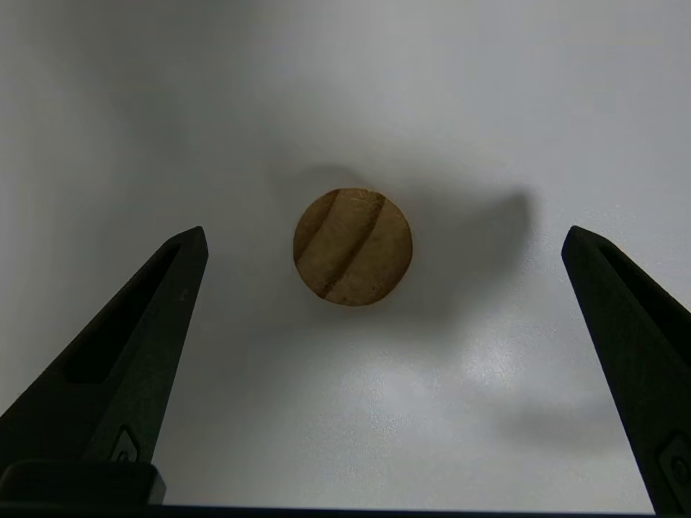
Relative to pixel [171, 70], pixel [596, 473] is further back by 2.3 centimeters.
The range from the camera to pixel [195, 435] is 16.1 centimeters.
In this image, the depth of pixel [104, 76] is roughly 14.6 centimeters.
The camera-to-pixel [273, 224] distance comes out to 15.4 centimeters.
